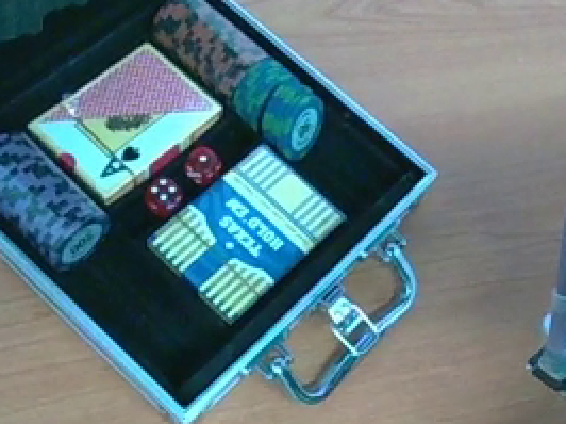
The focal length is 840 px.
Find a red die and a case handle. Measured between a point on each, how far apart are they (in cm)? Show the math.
Red die: pixel (203, 169), depth ≈ 47.5 cm
Case handle: pixel (354, 329), depth ≈ 45.2 cm
Difference in the image plane ≈ 12.3 cm
Depth difference = 47.5 - 45.2 = 2.3 cm
Distance = √(difference in the image plane² + depth difference²) = √(12.3² + 2.3²) = 12.5 cm
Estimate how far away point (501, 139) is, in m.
0.541
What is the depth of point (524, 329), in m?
0.484
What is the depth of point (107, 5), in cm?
48.5
